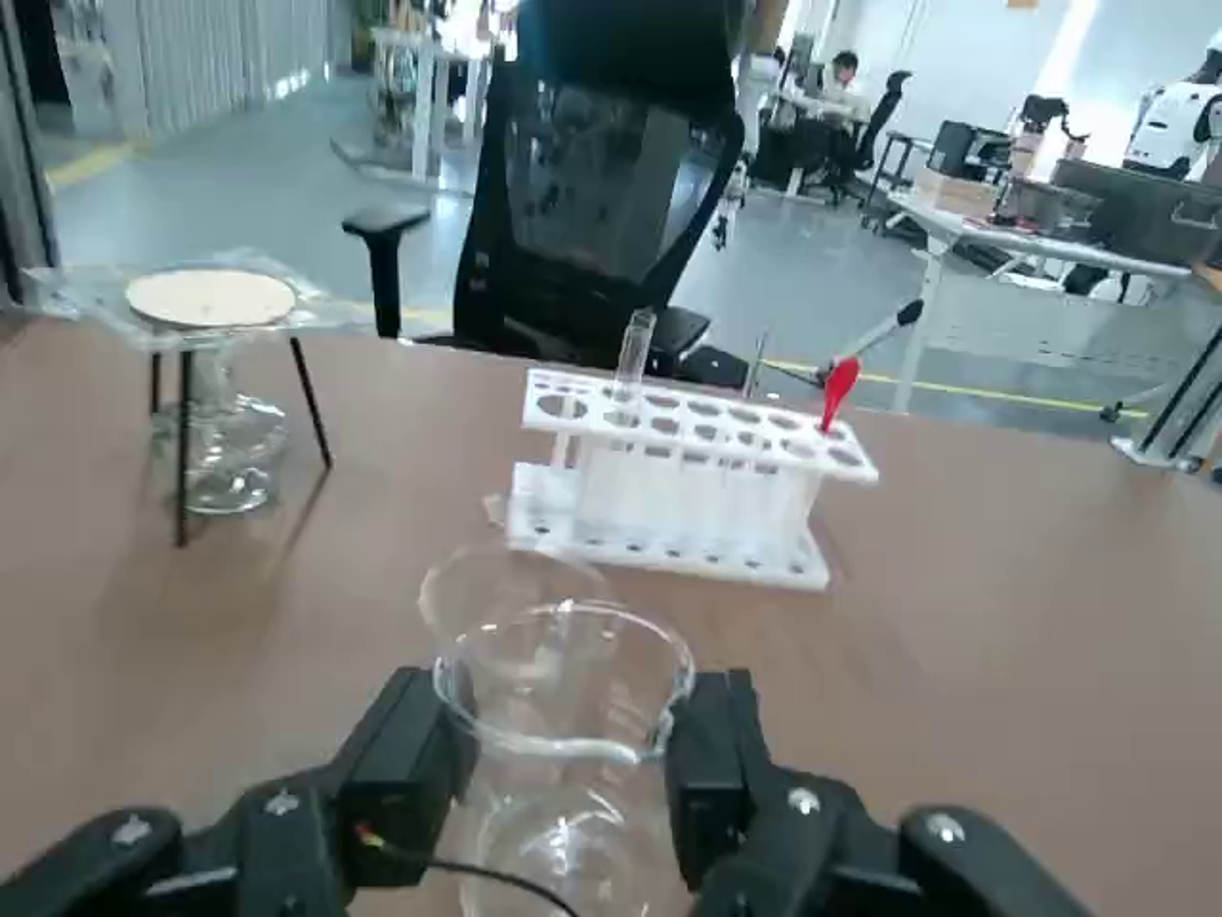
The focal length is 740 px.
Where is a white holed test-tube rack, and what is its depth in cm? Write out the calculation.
Location: (663, 478)
Endpoints: (681, 572), (707, 397)
Span in the image = sqrt((707 - 681)^2 + (572 - 397)^2) = 177 px
Real span ≈ 11.8 cm
Depth = focal length * real span / span in the image = 740 * 11.8 / 177 = 49.3 cm
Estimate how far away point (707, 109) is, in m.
1.306
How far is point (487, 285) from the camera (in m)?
1.492
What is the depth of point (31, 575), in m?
0.380
